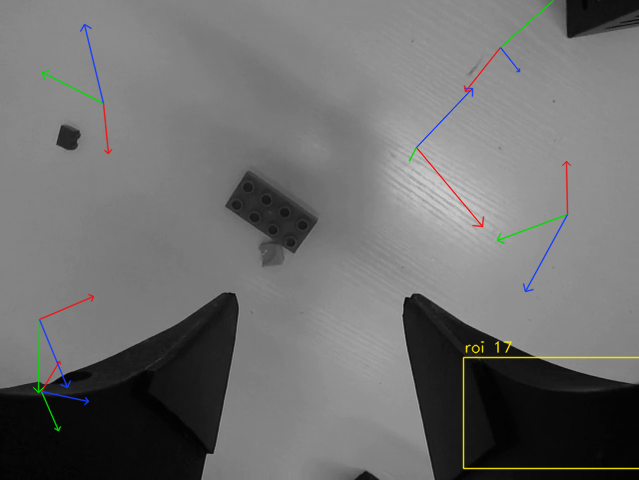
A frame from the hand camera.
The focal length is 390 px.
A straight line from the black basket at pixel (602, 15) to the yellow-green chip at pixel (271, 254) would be 25.8 centimetres long.
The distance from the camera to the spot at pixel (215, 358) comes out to 11.9 centimetres.
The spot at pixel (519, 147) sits 28.0 centimetres from the camera.
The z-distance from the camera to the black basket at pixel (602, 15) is 22.6 centimetres.
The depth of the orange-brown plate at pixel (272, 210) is 29.2 centimetres.
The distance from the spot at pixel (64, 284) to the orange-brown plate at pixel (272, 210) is 19.3 centimetres.
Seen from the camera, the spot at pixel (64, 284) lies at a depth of 32.8 centimetres.
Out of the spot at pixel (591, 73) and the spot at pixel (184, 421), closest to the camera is the spot at pixel (184, 421).
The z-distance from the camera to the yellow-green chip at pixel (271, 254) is 30.3 centimetres.
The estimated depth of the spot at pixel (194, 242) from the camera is 31.2 centimetres.
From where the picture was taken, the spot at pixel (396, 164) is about 28.7 centimetres away.
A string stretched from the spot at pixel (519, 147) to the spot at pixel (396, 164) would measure 8.9 centimetres.
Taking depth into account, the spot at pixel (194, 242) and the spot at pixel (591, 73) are 31.1 centimetres apart.
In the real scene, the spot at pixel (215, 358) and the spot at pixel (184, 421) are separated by 2.8 centimetres, point to point.
